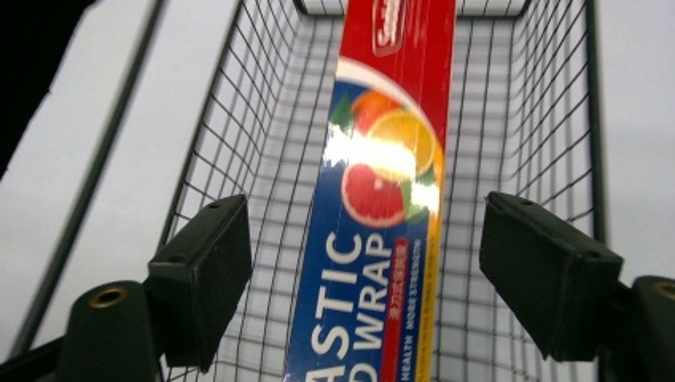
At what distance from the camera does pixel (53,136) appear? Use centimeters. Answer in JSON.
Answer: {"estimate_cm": 25.4}
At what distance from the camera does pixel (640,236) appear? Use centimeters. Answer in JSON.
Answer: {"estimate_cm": 16.8}
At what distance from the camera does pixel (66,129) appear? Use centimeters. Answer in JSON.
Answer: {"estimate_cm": 25.4}
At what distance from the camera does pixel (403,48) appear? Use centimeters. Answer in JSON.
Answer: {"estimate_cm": 15.5}
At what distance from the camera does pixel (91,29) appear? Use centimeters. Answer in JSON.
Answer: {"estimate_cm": 28.2}
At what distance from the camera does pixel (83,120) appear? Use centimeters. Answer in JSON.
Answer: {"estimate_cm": 25.4}
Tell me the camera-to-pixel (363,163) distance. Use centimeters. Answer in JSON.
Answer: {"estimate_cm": 14.2}
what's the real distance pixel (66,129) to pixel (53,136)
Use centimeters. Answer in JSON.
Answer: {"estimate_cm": 1.1}
